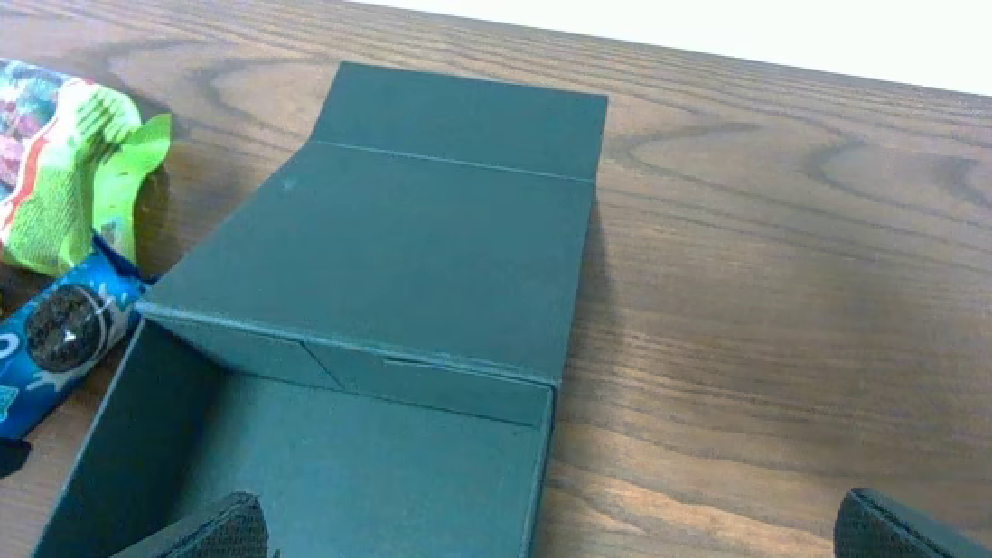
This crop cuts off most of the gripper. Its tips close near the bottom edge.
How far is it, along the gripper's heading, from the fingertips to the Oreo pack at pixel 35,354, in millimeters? 195 millimeters more.
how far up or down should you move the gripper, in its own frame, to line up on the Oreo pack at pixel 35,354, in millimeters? Go 71 millimeters down.
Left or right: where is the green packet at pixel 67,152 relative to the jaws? From what I can see, left.
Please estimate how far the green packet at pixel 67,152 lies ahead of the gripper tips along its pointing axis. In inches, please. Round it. 12 inches along the approach axis.
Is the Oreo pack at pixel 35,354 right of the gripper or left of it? The answer is left.
